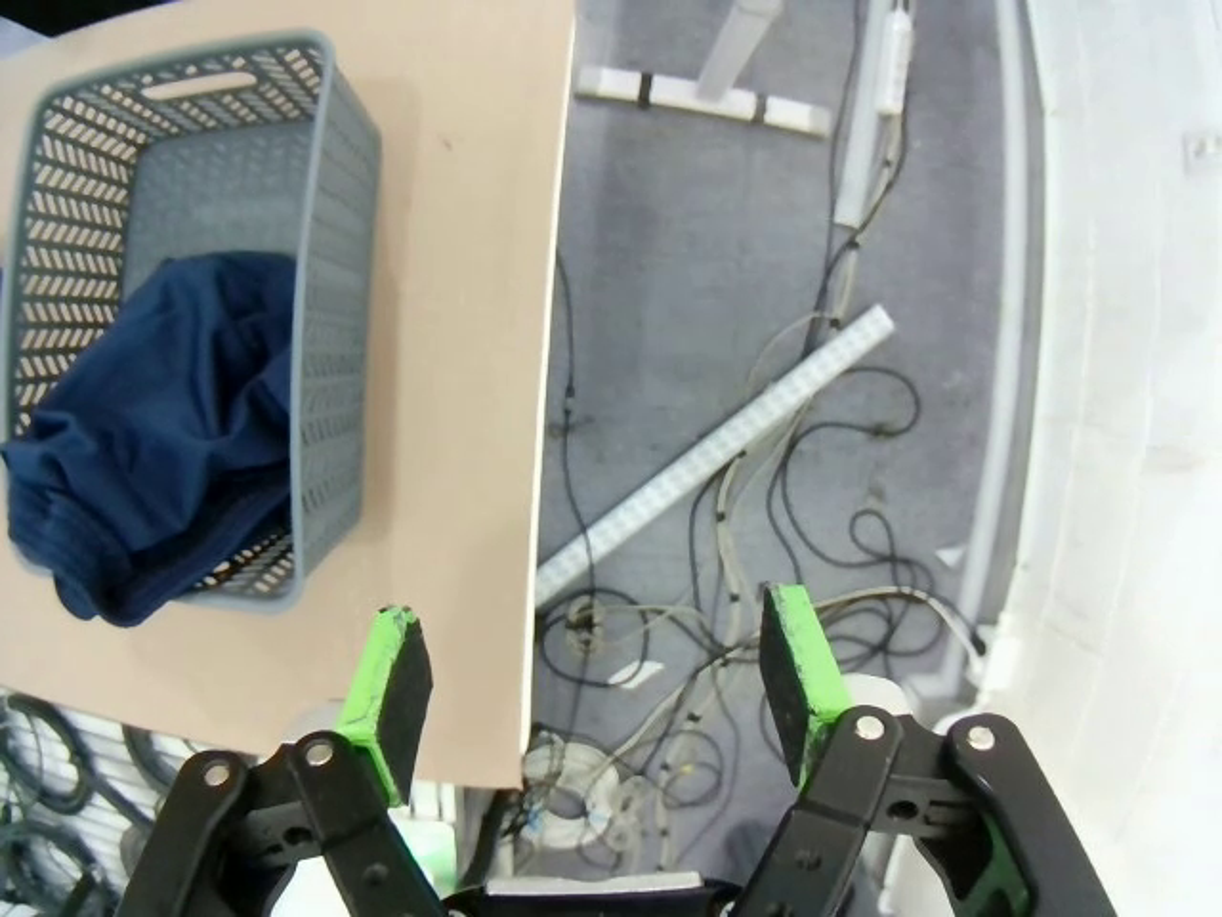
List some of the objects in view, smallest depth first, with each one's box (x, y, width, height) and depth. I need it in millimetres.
dark blue cloth: [2, 252, 294, 375], 325 mm
gray plastic basket: [0, 31, 380, 580], 399 mm
black cable: [0, 693, 153, 134], 623 mm
black cable: [122, 724, 56, 71], 634 mm
white metal stand: [577, 0, 254, 138], 1169 mm
white power strip: [876, 8, 37, 109], 1186 mm
black cable: [802, 78, 111, 277], 1278 mm
black cable: [535, 586, 187, 104], 1426 mm
black cable: [659, 726, 67, 84], 1495 mm

